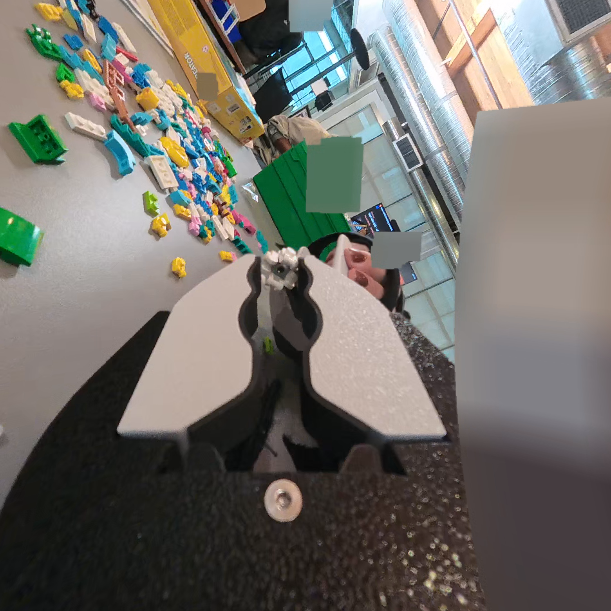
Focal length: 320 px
Question: Next: depth of the surface at column 264, row 78 minus depth of the surface at column 357, row 270. (Unit: cm)
Answer: 377.8

Question: I'm trying to tell which is farther from the camera, the surface at column 606, row 35 or the surface at column 235, row 150.
Answer: surface at column 606, row 35

Question: The surface at column 74, row 205 vs the surface at column 169, row 412: how much deeper into the scene is the first? (Unit: cm)
Answer: 6.4

Question: Find the depth of the surface at column 158, row 165. (Unit: cm)
Answer: 21.4

